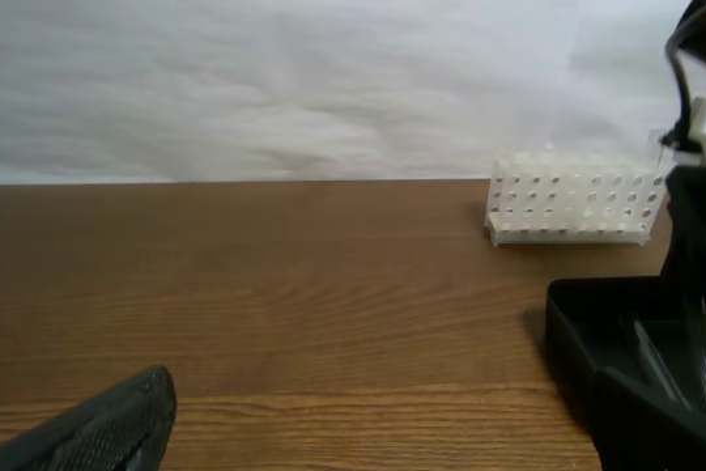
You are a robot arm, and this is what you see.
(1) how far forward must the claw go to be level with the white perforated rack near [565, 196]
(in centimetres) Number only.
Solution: 36.3
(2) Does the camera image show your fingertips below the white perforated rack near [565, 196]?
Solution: yes
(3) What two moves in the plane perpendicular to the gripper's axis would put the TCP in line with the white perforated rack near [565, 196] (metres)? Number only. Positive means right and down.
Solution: 0.192, 0.089
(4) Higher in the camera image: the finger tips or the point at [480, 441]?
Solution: the finger tips
